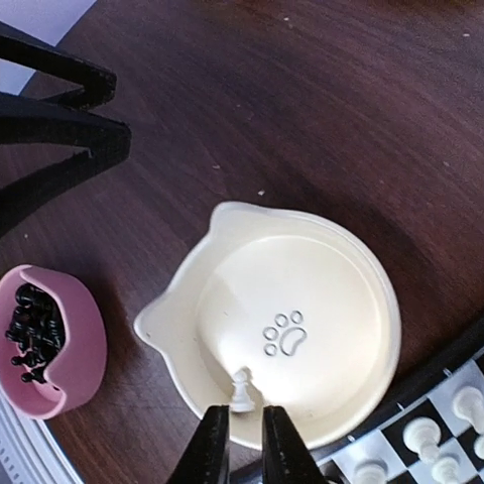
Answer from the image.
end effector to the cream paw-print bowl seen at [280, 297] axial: 10 centimeters
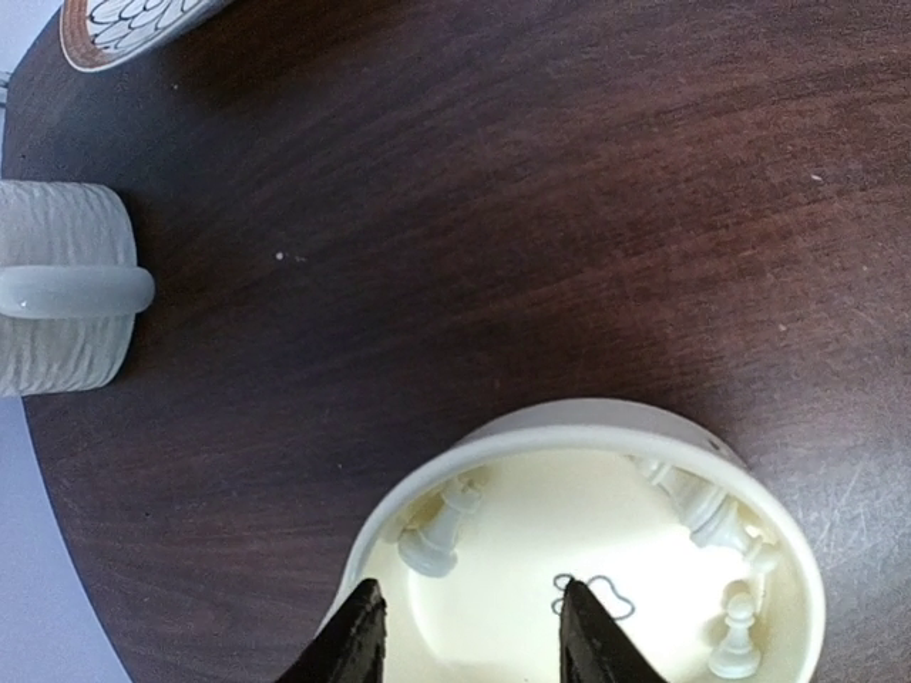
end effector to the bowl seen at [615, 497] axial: 3 centimeters
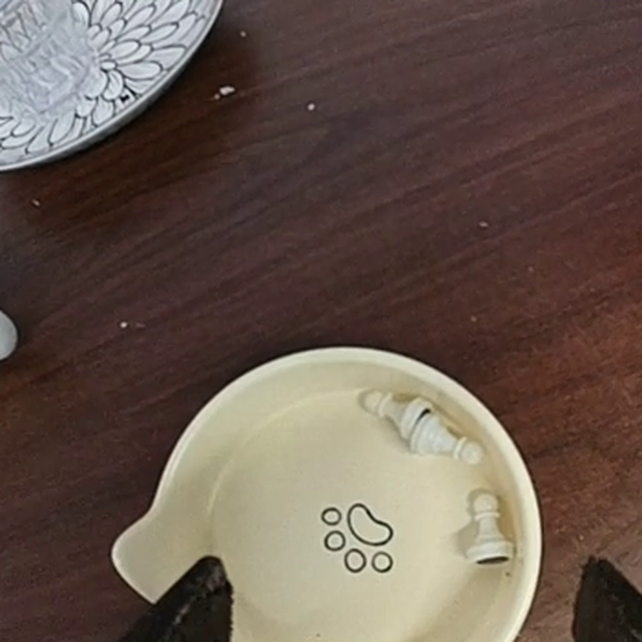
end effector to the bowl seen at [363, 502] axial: 9 centimeters
